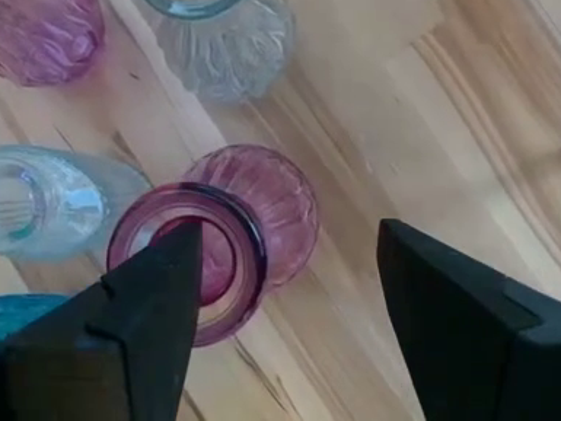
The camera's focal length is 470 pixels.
Question: State the up/down offset of the pink vase seen at (19, 0) from the gripper's pointing line in the gripper's own frame. (in cm)
Answer: 4.9 cm up

Question: Relative to my fingertips, how far to the side is the pink vase seen at (19, 0) (cm)?
Answer: 9.9 cm left

